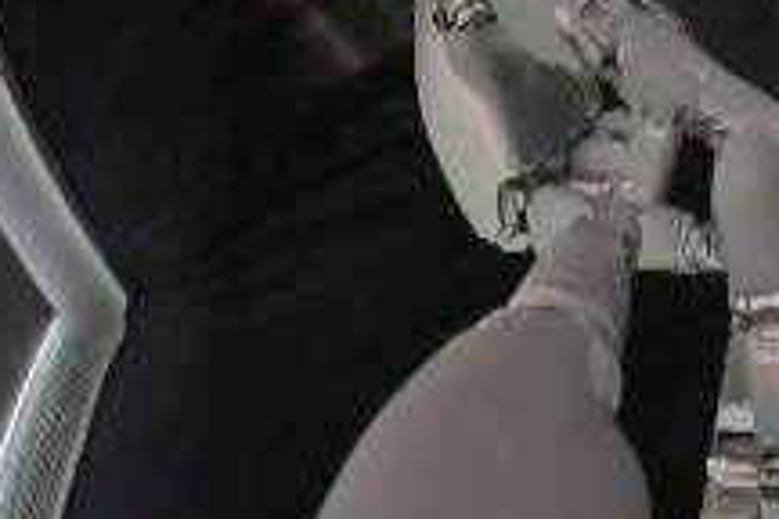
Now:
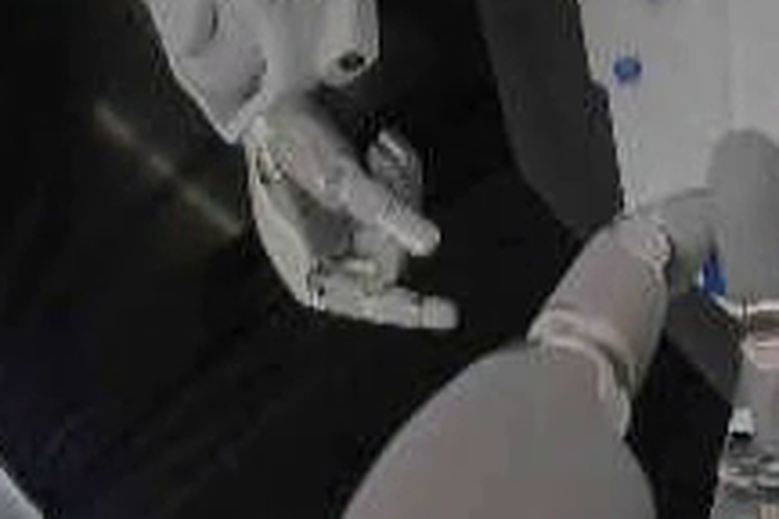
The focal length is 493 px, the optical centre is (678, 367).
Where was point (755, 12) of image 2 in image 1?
out of view
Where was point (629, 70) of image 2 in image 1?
out of view
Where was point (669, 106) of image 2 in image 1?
out of view
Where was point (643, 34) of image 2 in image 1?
out of view
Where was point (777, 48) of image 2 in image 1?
out of view
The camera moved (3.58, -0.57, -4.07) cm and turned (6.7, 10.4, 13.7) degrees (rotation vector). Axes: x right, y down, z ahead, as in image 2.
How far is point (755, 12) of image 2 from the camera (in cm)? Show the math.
Match in image 1: out of view, so can't triangulate
Depth ≈ 20.0 cm
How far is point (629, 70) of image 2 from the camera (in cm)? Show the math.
Match in image 1: out of view, so can't triangulate
Depth ≈ 28.0 cm
